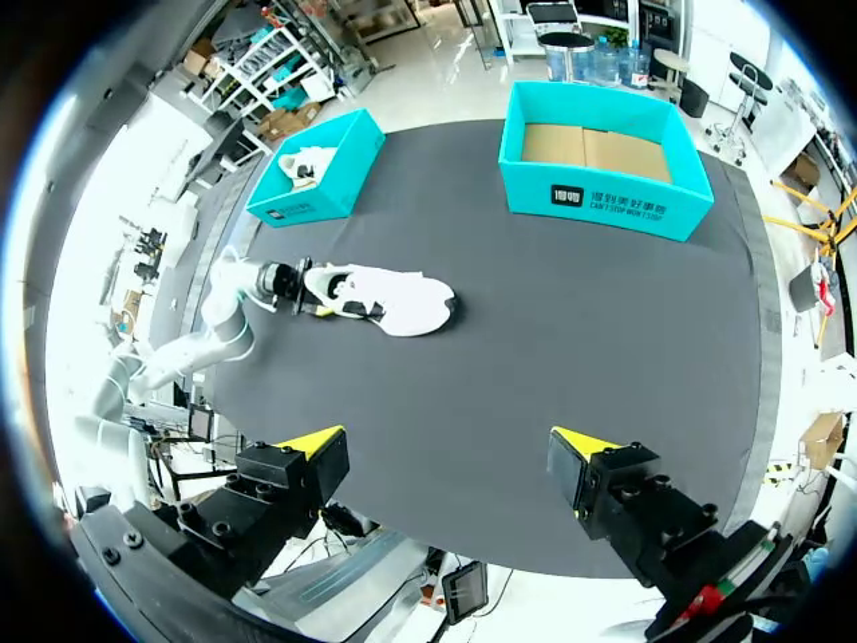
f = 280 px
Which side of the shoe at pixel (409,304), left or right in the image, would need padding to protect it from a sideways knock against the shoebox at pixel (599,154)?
right
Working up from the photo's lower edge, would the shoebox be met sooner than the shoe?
no
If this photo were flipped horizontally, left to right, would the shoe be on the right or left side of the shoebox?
right
